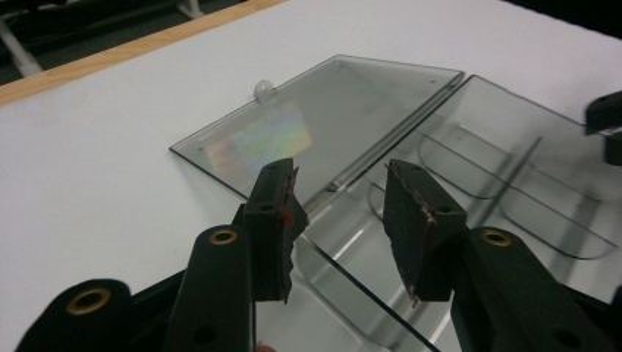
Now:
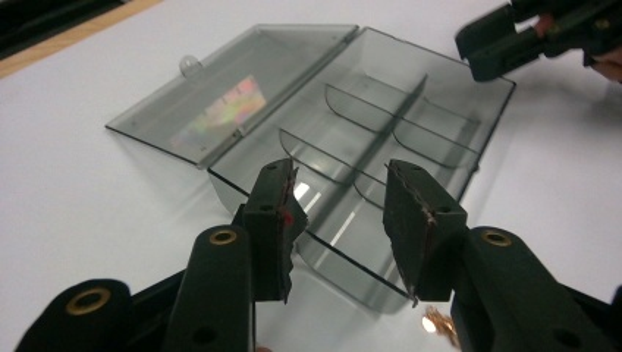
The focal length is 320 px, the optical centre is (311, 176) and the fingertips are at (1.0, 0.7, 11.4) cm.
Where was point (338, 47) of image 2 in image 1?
[439, 94]
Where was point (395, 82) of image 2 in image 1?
[493, 139]
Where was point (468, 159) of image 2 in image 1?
[594, 248]
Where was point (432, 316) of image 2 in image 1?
out of view
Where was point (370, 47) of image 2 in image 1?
[471, 97]
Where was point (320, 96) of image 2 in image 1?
[414, 146]
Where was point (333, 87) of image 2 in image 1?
[427, 136]
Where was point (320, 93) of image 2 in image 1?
[415, 143]
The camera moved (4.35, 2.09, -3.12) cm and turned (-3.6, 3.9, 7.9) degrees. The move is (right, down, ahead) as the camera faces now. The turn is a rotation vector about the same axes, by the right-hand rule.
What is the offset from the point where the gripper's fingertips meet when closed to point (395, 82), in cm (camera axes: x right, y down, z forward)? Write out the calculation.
In image 1: (493, 139)
Lens distortion: small
With the camera's turn undone = (493, 139) rotated by (3.6, -3.9, -7.9) degrees = (459, 97)
Shift in x = 459 - 395 = 64 px
Pixels from centre = 459 - 311 = 148 px
Depth = (focal length × move right - pixels from centre × move ahead) / shift = (320 × 4.35 - 148 × (-3.12)) / 64 = (1392 - (-461.76)) / 64 = 1853.76 / 64 = 29.0 cm
Right of the camera = (x - centre x) × depth / focal length = (395 - 311) × 29.0 / 320 = 7.6 cm
Down from the camera = (y - centre y) × depth / focal length = (82 - 176) × 29.0 / 320 = -8.5 cm
Offset = (right, down, depth) - fingertips = (7.6, -8.5, 29.0) - (1.0, 0.7, 11.4) = (6.6, -9.2, 17.6) cm
If I closed now, would that point be between the fingertips? no
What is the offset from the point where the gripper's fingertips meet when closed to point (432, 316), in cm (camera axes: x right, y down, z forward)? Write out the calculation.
In image 1: out of view, so can't triangulate
Depth by eye ≈ 17.4 cm
Right of the camera = (x - centre x) × depth / focal length = (432 - 311) × 17.4 / 320 = 6.6 cm
Down from the camera = (y - centre y) × depth / focal length = (316 - 176) × 17.4 / 320 = 7.6 cm
Offset = (right, down, depth) - fingertips = (6.6, 7.6, 17.4) - (1.0, 0.7, 11.4) = (5.6, 6.9, 6.0) cm
If I closed now, would that point be between the fingertips? no
